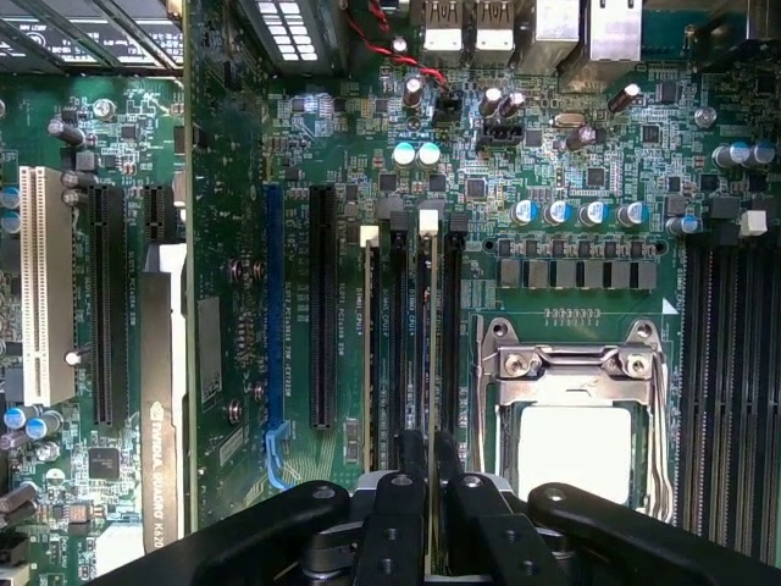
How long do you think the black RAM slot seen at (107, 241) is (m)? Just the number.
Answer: 0.089
